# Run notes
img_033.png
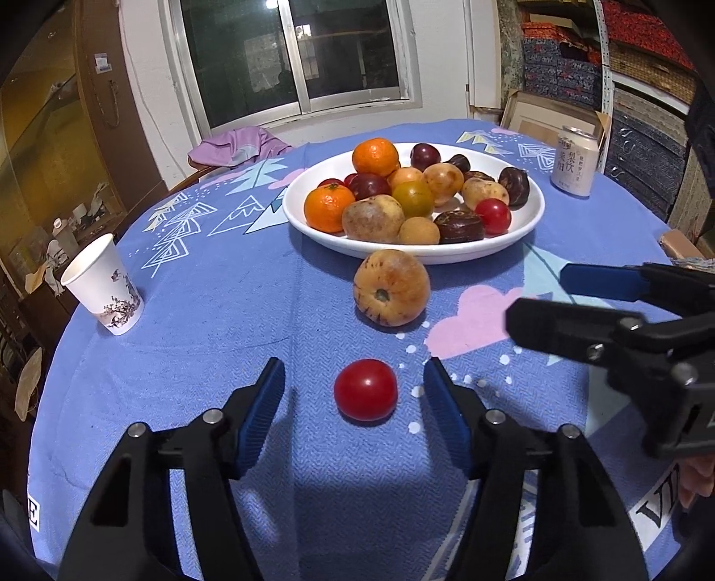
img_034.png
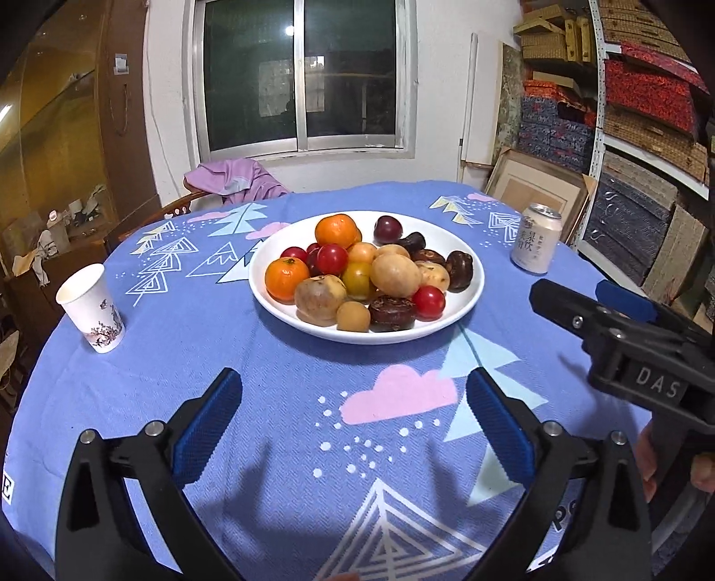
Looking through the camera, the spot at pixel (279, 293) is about 10.1 inches away.
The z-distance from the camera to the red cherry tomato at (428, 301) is 9.4 inches.
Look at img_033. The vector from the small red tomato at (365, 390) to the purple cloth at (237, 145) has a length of 42.7 inches.
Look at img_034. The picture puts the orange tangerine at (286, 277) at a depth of 10.0 inches.
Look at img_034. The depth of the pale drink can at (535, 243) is 12.2 inches.
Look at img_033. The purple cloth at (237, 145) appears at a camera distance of 34.7 inches.
